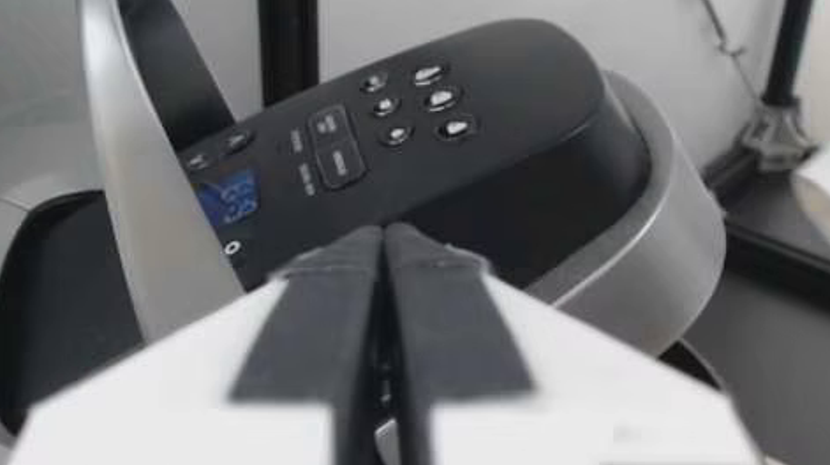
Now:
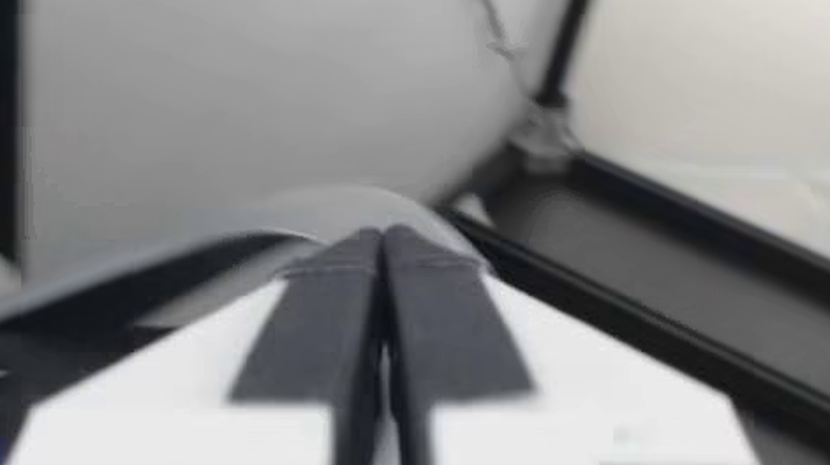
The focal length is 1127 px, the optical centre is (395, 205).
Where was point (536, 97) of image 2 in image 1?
[764, 97]
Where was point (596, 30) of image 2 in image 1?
[819, 32]
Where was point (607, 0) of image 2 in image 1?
[827, 1]
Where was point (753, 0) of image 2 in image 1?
out of view
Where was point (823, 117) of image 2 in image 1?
out of view
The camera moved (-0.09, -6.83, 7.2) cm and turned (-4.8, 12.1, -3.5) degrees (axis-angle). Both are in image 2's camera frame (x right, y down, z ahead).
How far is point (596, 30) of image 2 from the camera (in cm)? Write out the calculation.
Match in image 1: (819, 32)
Lens distortion: small
Corrected for the turn = (819, 32) rotated by (4.8, -12.1, 3.5) degrees = (580, -36)
Disparity in y = -36 - 30 = -66 px
Pixels from centre = -36 - 205 = -241 px
Depth = (focal length · move down - pixels from centre · move ahead) / disparity = (1127 · (-6.83) - (-241) · 7.2) / (-66) = (-7697.41 - (-1735.2)) / (-66) = -5962.21 / (-66) = 90.3 cm
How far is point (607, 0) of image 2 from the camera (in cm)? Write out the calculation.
Match in image 1: (827, 1)
Lens distortion: small
Corrected for the turn = (827, 1) rotated by (4.8, -12.1, 3.5) degrees = (590, -65)
Disparity in y = -65 - 0 = -65 px
Pixels from centre = -65 - 205 = -270 px
Depth = (focal length · move down - pixels from centre · move ahead) / disparity = (1127 · (-6.83) - (-270) · 7.2) / (-65) = (-7697.41 - (-1944)) / (-65) = -5753.41 / (-65) = 88.5 cm
